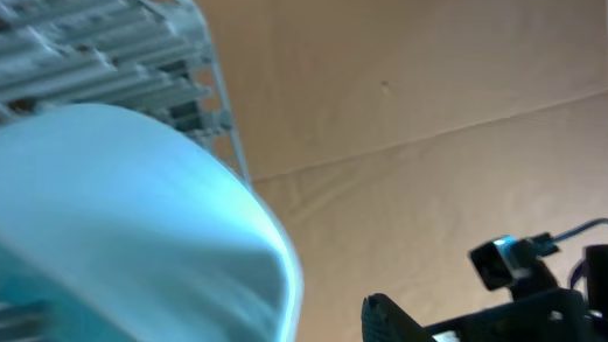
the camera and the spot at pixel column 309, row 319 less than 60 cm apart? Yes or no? No.
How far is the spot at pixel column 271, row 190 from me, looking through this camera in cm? 76.2 cm.
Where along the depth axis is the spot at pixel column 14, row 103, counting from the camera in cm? 24.2 cm.
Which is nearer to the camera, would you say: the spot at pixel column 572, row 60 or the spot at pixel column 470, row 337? The spot at pixel column 470, row 337.
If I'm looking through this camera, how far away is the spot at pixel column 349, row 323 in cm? 81.0 cm.
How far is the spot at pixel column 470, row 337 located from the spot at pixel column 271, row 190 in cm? 53.5 cm.
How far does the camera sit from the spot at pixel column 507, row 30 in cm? 70.7 cm.
